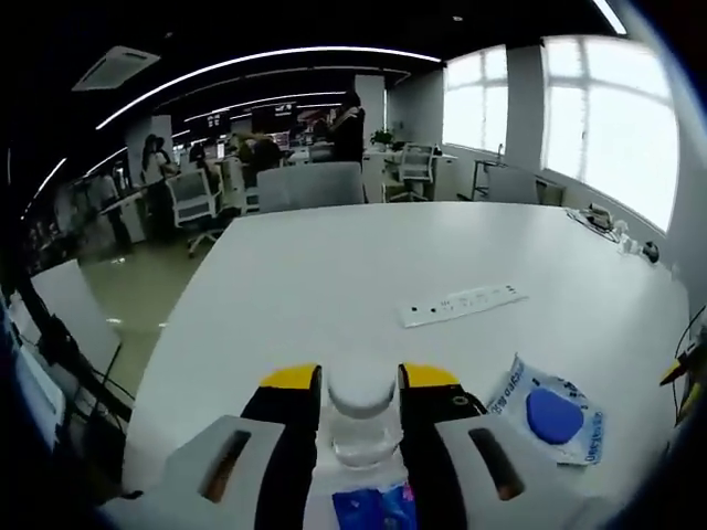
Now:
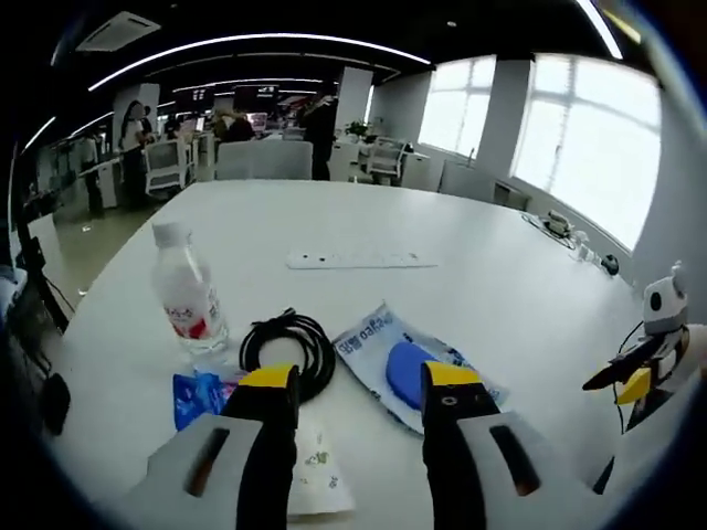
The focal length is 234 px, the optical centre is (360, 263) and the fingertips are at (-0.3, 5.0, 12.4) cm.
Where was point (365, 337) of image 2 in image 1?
[508, 393]
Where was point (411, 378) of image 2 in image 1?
[551, 420]
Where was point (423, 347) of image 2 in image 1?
[549, 387]
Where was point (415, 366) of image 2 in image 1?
[552, 409]
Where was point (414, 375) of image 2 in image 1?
[553, 418]
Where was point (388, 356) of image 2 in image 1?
[526, 404]
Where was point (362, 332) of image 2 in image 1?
[506, 390]
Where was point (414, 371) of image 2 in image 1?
[552, 414]
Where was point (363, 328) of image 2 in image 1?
[506, 385]
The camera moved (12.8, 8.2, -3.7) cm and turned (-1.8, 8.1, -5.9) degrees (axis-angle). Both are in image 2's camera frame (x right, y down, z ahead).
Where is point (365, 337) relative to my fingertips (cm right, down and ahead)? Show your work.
Match in image 1: (508, 393)
Lens distortion: too large to triangulate
Depth ≈ 27.8 cm
Right of the camera ≈ 0.6 cm
Down from the camera ≈ 9.1 cm
From the fingertips = (right, down, depth) − fingertips = (0.6, 9.1, 27.8) − (-0.3, 5.0, 12.4) = (0.9, 4.1, 15.4) cm
Between the fingers? no
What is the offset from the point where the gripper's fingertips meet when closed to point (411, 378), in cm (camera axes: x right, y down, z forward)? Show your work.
Match in image 1: (551, 420)
Lens distortion: too large to triangulate
Depth ≈ 24.0 cm
Right of the camera ≈ 5.8 cm
Down from the camera ≈ 13.2 cm
From the fingertips = (right, down, depth) − fingertips = (5.8, 13.2, 24.0) − (-0.3, 5.0, 12.4) = (6.1, 8.2, 11.6) cm
Between the fingers? no
